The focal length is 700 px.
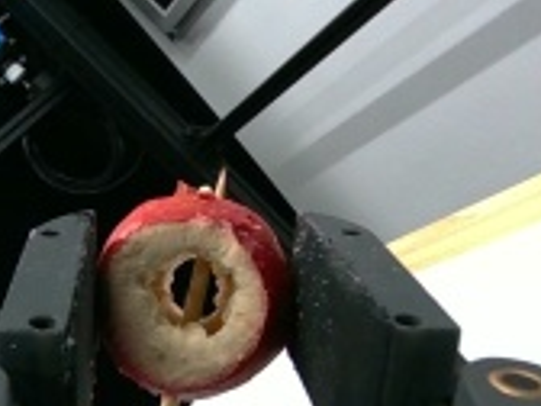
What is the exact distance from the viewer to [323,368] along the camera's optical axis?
0.309 feet

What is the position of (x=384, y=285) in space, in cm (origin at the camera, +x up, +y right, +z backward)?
(-1.0, 1.3, -8.4)

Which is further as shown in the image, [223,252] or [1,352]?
[223,252]

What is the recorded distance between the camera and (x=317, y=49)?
1266 millimetres

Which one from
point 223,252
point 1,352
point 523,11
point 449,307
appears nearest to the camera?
point 1,352

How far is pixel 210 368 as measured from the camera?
101 millimetres

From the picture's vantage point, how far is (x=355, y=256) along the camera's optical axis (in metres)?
0.092

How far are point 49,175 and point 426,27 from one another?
0.810 m

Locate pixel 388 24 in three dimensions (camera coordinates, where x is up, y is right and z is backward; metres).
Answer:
(0.361, 0.228, -1.498)

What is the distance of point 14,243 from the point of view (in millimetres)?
1322

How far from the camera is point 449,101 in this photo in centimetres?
152.8

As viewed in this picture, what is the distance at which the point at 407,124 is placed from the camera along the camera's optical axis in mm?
1592

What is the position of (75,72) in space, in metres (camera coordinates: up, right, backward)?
(0.275, -0.410, -1.433)

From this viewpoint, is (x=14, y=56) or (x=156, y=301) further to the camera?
(x=14, y=56)

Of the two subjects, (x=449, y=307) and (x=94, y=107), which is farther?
(x=94, y=107)

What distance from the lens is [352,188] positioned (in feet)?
5.699

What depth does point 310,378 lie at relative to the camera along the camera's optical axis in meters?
0.099

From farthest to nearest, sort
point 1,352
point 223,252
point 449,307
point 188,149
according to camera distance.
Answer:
point 188,149
point 449,307
point 223,252
point 1,352

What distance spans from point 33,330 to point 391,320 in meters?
0.037

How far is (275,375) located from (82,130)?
43.27 inches

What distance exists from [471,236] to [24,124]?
3.711 ft

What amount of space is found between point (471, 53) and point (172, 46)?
0.682m

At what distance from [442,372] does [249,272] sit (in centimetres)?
3.2
